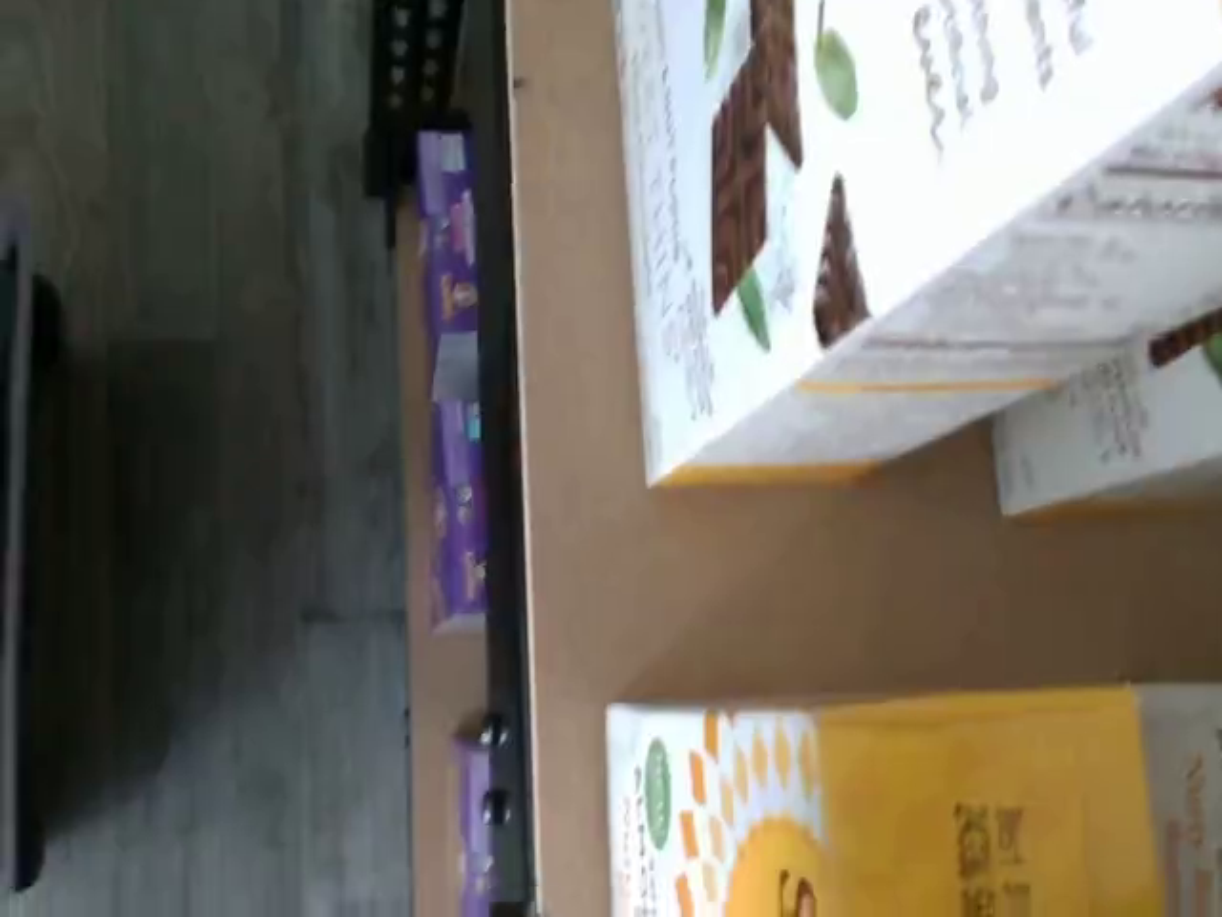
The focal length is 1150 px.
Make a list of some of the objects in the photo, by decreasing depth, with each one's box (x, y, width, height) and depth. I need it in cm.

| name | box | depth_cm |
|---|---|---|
| purple box | [418, 132, 59, 267] | 76.3 |
| purple box | [432, 401, 55, 228] | 72.7 |
| purple box | [456, 743, 39, 174] | 69.8 |
| white cardboard box | [995, 309, 227, 207] | 24.5 |
| yellow and white box | [613, 0, 609, 483] | 15.4 |
| yellow and white box | [607, 686, 615, 231] | 14.1 |

